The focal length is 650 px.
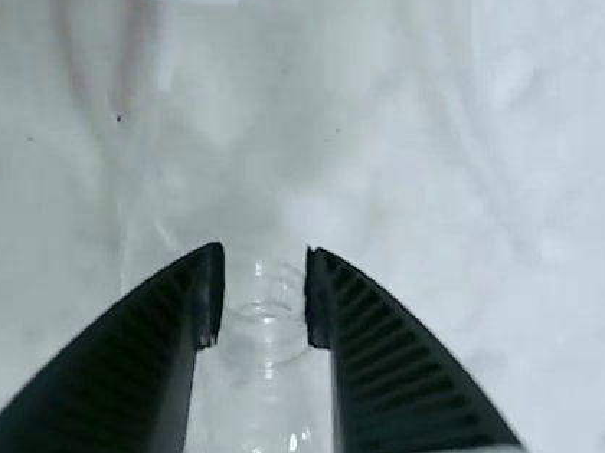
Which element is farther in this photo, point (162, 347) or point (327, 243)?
point (327, 243)

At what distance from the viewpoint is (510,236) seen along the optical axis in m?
0.149

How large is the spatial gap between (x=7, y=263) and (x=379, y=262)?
0.288ft

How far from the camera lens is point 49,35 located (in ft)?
0.408

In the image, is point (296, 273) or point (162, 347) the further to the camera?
point (296, 273)

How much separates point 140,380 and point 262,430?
0.297 ft

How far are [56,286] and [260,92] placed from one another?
0.231 feet

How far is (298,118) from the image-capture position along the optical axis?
0.135 m

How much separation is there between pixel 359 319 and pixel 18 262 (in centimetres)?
8.6

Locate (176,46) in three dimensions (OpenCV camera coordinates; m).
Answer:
(-0.025, -0.035, 0.126)

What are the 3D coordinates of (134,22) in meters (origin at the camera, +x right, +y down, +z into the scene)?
(-0.032, -0.040, 0.123)

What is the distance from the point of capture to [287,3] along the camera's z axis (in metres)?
0.122

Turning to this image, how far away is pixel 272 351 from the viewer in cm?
16.8

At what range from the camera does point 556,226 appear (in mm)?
148

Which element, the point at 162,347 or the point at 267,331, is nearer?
the point at 162,347

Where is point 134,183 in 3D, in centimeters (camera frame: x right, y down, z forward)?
(-3.7, -0.9, 14.2)

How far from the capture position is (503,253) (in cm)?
15.1

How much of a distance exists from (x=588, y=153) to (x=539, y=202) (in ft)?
0.046

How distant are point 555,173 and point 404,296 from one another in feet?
0.144

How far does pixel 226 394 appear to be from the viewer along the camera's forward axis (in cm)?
17.6

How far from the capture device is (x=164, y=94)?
0.431 ft
